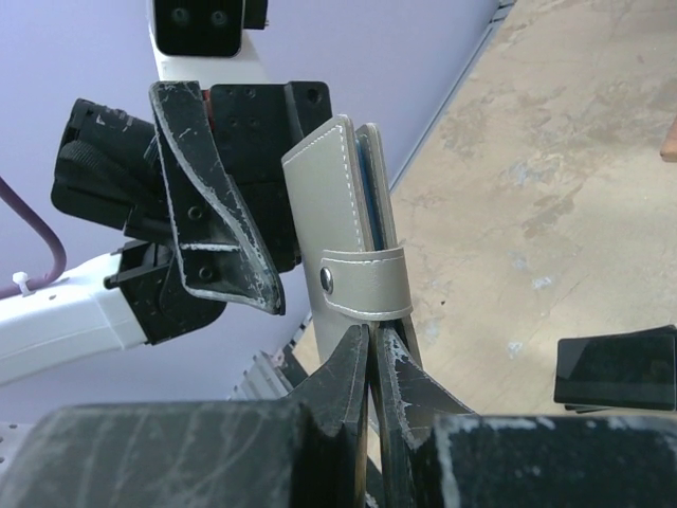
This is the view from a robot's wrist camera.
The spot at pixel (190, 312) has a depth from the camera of 33.2 centimeters.
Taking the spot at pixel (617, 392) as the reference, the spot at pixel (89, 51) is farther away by 26.0 centimeters.
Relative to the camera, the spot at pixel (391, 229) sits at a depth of 14.1 centimeters.
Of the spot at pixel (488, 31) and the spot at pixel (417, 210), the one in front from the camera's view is the spot at pixel (417, 210).
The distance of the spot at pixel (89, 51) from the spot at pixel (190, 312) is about 41.5 centimeters.
